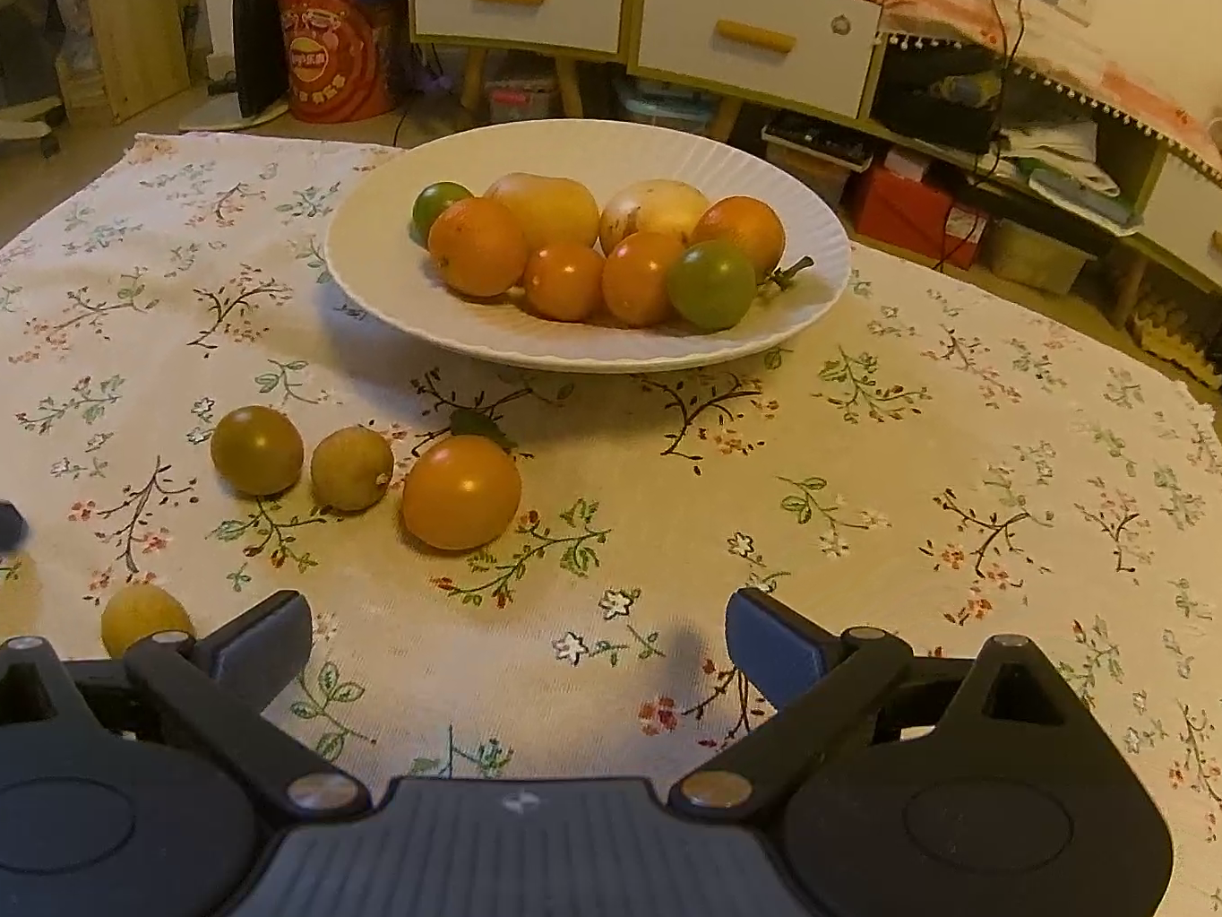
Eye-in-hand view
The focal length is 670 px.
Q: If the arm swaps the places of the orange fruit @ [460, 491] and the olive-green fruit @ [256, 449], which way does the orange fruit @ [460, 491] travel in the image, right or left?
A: left
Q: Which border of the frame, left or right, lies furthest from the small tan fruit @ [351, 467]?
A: right
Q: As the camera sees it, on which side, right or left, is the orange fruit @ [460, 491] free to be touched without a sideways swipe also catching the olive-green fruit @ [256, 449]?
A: right
